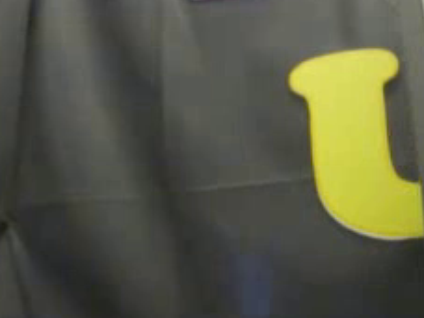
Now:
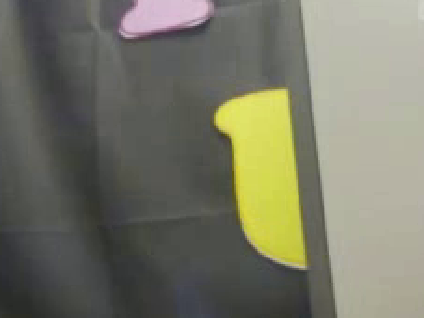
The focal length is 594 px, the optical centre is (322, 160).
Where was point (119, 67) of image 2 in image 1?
[186, 29]
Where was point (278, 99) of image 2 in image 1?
[361, 58]
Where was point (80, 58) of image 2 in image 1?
[144, 20]
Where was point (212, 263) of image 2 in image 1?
[285, 233]
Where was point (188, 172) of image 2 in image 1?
[261, 136]
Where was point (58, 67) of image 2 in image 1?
[121, 31]
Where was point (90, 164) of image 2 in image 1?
[155, 130]
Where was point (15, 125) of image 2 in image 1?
[76, 91]
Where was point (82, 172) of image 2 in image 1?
[147, 138]
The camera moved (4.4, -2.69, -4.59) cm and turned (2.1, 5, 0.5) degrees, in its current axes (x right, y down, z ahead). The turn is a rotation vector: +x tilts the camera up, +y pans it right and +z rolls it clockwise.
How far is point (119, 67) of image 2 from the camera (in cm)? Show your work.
In image 1: (186, 29)
Lens distortion: too large to triangulate
Estimated depth: about 100.8 cm
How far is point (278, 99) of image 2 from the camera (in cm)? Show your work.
In image 1: (361, 58)
Lens distortion: too large to triangulate
Estimated depth: about 93.7 cm
